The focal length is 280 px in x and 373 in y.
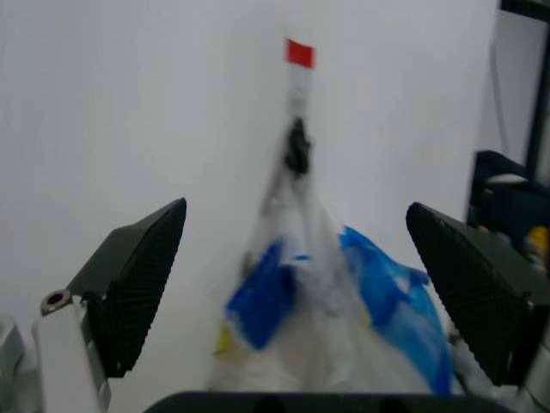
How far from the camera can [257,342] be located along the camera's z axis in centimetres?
37.1

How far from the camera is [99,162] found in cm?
30.8

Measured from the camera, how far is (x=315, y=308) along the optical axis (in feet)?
1.135

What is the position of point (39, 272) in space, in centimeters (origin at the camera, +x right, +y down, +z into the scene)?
(-24.6, 5.0, 29.2)

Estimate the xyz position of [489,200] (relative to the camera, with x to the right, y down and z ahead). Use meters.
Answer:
(0.782, -0.023, 1.002)

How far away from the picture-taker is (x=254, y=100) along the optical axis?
0.388 metres

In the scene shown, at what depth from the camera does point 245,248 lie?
40.6cm

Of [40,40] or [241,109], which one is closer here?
[40,40]

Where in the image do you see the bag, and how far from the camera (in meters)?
(319, 301), 0.341 meters

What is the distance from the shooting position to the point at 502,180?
97.1 cm

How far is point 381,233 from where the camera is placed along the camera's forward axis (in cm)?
54.3

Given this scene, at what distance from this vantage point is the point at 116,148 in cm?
31.4

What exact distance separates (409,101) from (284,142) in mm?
289

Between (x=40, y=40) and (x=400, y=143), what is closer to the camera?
(x=40, y=40)

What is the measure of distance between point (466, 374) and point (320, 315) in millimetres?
972

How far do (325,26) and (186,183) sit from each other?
27.8cm

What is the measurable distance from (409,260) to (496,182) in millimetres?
645

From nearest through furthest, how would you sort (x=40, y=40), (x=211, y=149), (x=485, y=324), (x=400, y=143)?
(x=485, y=324)
(x=40, y=40)
(x=211, y=149)
(x=400, y=143)
